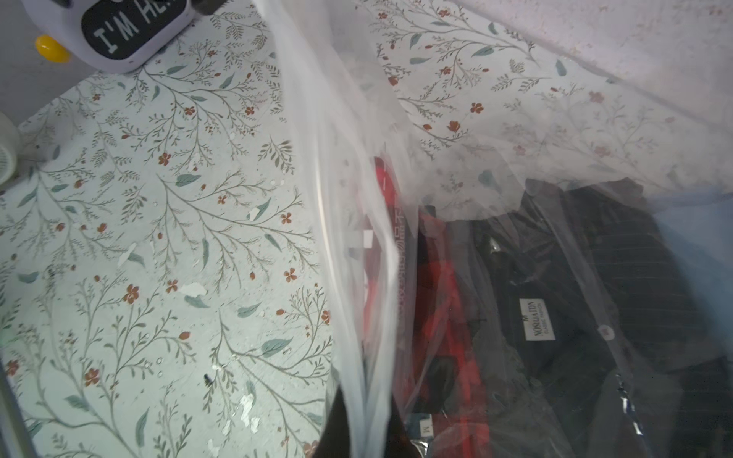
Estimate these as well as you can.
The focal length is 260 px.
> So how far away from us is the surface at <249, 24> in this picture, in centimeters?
42.1 centimeters
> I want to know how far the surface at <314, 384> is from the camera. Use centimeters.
24.0 centimeters
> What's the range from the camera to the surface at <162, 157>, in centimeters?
34.4 centimeters
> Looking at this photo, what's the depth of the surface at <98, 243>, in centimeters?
30.8 centimeters
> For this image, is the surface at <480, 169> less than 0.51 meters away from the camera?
Yes
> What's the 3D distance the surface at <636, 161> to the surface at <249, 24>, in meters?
0.567 meters
